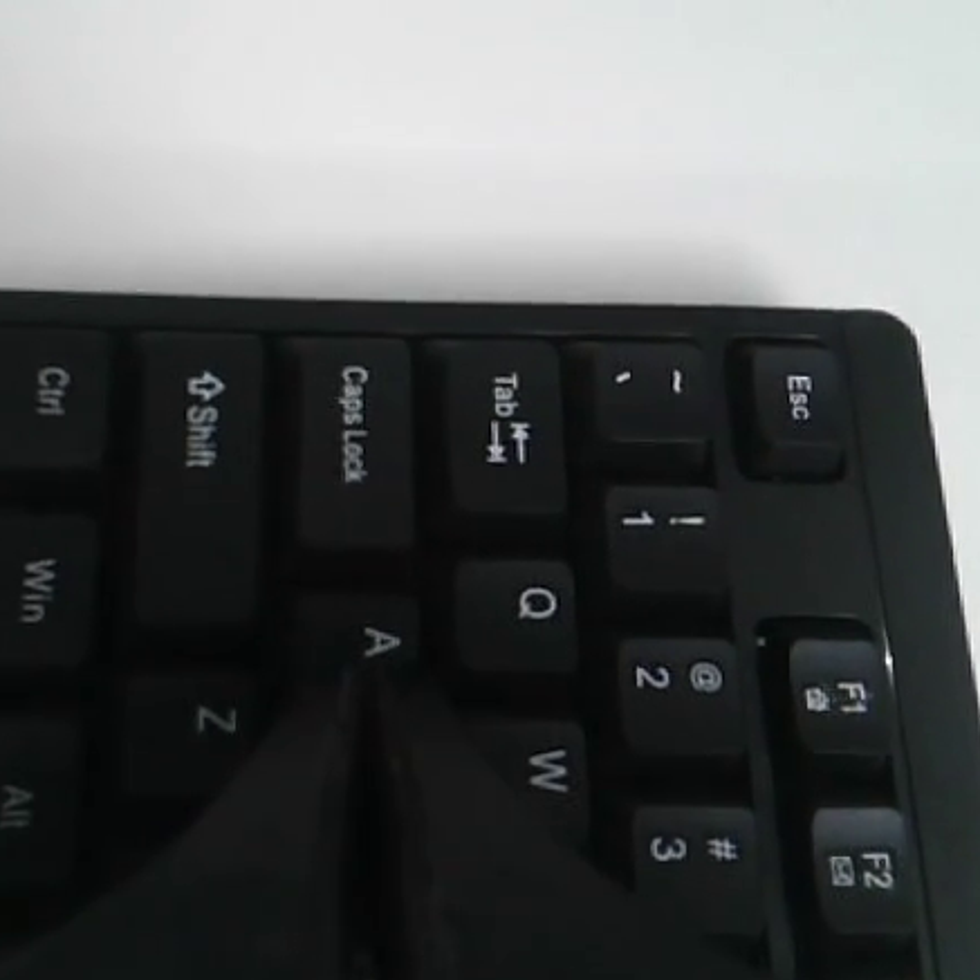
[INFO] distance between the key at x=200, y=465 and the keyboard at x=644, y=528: 2 inches.
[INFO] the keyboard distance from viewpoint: 5 inches.
